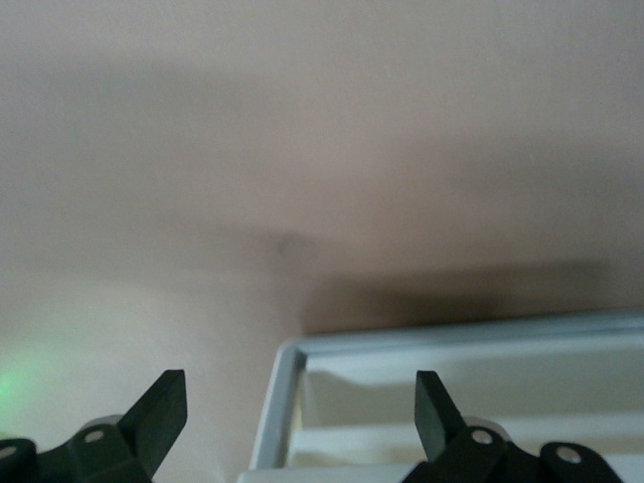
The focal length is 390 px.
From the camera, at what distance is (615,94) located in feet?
0.677

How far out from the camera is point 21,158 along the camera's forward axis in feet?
0.820

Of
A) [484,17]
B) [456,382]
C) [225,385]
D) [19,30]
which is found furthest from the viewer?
[225,385]

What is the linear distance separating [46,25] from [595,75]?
0.296 metres

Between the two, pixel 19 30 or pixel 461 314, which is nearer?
pixel 19 30

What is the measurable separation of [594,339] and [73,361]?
0.403 metres

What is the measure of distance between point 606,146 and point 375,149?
5.11 inches

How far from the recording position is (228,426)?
0.355 m

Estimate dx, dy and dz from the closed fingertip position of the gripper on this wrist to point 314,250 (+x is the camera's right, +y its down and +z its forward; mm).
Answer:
(3, -59, 99)

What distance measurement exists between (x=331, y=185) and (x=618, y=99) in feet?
0.533

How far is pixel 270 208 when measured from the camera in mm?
252

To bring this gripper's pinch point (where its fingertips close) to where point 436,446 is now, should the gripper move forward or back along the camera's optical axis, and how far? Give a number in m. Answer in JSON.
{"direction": "back", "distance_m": 0.044}

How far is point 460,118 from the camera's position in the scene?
0.714ft

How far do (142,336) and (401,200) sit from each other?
23.1 centimetres

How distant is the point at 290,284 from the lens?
10.94 inches

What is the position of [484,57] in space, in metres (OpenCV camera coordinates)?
(0.083, -0.099, 0.203)

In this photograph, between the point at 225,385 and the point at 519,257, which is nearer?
the point at 519,257

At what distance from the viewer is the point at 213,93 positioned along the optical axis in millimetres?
222

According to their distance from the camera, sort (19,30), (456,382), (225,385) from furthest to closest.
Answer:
(225,385), (456,382), (19,30)

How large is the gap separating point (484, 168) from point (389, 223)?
0.065 metres

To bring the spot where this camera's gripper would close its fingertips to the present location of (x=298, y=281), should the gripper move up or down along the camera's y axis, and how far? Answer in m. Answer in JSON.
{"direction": "up", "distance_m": 0.037}

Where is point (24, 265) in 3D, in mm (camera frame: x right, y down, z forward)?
(-225, 14, 289)

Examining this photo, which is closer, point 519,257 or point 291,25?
point 291,25

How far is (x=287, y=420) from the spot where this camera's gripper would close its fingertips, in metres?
0.078

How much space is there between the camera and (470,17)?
0.640 ft

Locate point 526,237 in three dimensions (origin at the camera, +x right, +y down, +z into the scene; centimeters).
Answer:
(12.9, -0.5, 24.8)

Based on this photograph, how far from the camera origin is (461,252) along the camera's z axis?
256mm
